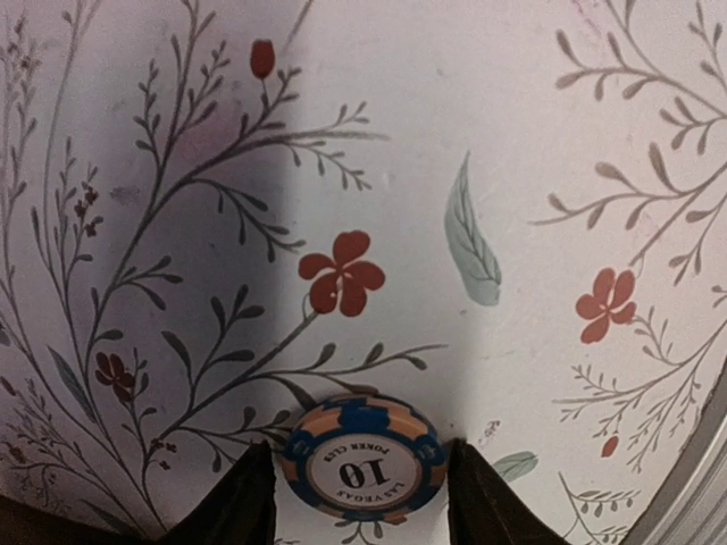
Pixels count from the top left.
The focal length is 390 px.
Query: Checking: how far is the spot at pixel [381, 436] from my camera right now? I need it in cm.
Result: The spot at pixel [381, 436] sits about 8.3 cm away.
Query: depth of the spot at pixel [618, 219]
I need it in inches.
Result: Its depth is about 2.9 in.
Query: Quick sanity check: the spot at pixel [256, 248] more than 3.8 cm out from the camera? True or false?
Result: true
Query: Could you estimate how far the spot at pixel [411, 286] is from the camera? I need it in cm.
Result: Maybe 8.1 cm.
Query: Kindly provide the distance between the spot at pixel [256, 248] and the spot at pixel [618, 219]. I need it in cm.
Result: Estimated: 8.1 cm.
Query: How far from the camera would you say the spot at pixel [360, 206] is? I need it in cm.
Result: It's about 7.6 cm away.
